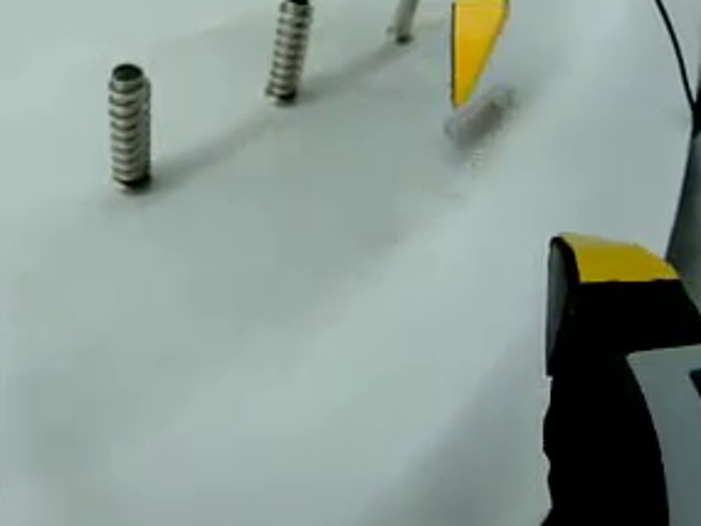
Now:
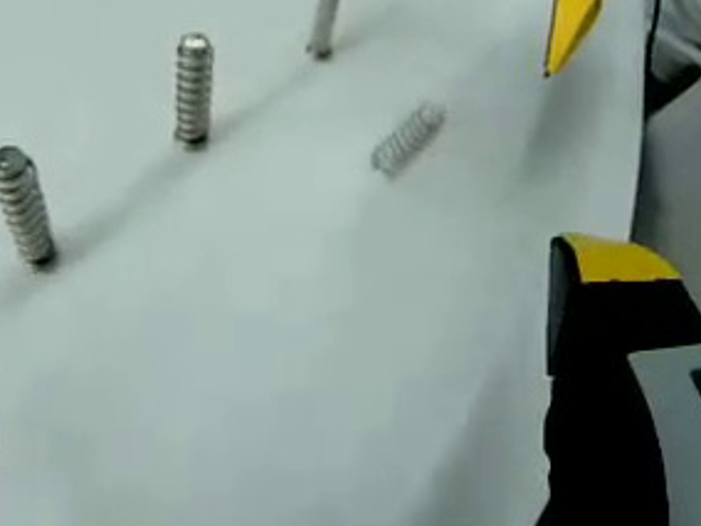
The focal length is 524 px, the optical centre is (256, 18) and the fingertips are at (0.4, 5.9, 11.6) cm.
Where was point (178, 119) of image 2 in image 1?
[272, 74]
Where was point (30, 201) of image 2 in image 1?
[141, 117]
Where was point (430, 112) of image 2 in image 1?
[500, 95]
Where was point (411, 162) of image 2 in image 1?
[480, 138]
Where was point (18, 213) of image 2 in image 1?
[127, 128]
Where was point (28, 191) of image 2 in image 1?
[141, 106]
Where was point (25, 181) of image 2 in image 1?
[140, 96]
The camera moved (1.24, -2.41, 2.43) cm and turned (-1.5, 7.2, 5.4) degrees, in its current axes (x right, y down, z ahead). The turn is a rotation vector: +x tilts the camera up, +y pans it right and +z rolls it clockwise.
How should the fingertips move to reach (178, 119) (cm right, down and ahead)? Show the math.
Match in image 1: (272, 74)
Lens distortion: small
With the camera's turn undone = (272, 74) rotated by (1.5, -7.2, -5.4) degrees = (211, 62)
Parallax in y = 62 - 119 = -57 px
Pixels from centre = 62 - 18 = 44 px
Depth = (focal length * move down - pixels from centre * move ahead) / parallax = (524 * (-2.41) - 44 * 2.43) / (-57) = (-1262.84 - 106.92) / (-57) = -1369.76 / (-57) = 24.0 cm
Right of the camera = (x - centre x) * depth / focal length = (178 - 256) * 24.0 / 524 = -3.6 cm
Down from the camera = (y - centre y) * depth / focal length = (119 - 18) * 24.0 / 524 = 4.6 cm
Offset = (right, down, depth) - fingertips = (-3.6, 4.6, 24.0) - (0.4, 5.9, 11.6) = (-4.0, -1.3, 12.4) cm
If I closed now, would that point be between the fingertips? no
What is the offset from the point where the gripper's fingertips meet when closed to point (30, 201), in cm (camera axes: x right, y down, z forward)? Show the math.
Match in image 1: (141, 117)
Lens distortion: too large to triangulate
Estimated depth ~ 15.4 cm
Right of the camera ~ -7.5 cm
Down from the camera ~ 6.0 cm
Offset = (right, down, depth) - fingertips = (-7.5, 6.0, 15.4) - (0.4, 5.9, 11.6) = (-7.9, 0.1, 3.8) cm
If I closed now, would that point be between the fingertips? no
